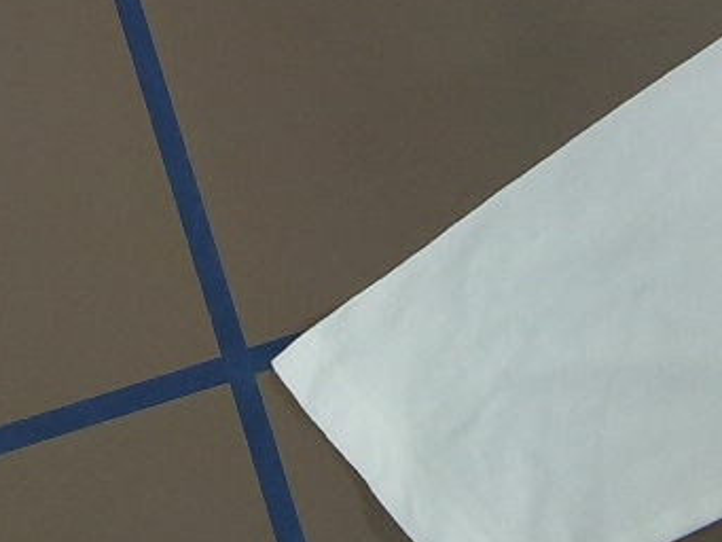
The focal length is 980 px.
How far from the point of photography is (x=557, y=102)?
14.94 inches

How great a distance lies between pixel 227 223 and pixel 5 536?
141 millimetres

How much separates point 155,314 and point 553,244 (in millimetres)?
151

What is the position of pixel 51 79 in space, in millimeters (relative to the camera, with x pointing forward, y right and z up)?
(375, -121, 75)

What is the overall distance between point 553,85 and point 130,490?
0.721 feet

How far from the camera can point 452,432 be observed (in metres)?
0.365

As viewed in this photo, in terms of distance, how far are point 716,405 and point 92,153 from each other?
0.249m

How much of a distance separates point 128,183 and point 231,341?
73mm

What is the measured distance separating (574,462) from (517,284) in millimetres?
66

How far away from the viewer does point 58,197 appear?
1.216ft

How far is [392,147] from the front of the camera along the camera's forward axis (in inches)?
14.81

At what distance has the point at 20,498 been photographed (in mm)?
360

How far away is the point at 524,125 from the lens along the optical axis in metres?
0.378

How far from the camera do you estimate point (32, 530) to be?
1.177 ft

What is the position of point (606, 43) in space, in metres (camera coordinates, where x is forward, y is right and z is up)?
(0.382, 0.094, 0.087)

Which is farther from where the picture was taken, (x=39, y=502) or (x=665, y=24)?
(x=665, y=24)

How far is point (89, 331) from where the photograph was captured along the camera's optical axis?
36.6 cm

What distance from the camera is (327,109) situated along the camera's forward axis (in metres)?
0.377

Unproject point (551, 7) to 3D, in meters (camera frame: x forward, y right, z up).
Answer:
(0.383, 0.073, 0.102)
